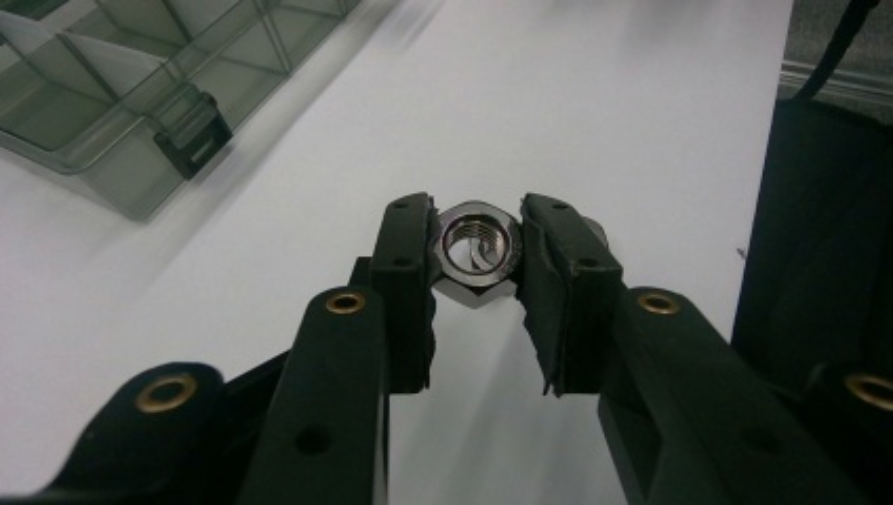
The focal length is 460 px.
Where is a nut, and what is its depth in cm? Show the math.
Position in the image: (474, 224)
Edges: (465, 306), (486, 205)
Size in pixels = sqrt((486 - 465)**2 + (306 - 205)**2) = 103 px
True size ~ 2.4 cm
Depth = focal length * true size / size in pixels = 460 * 2.4 / 103 = 10.7 cm
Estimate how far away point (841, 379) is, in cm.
6.3
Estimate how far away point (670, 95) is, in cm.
18.5
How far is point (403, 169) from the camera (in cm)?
17.9
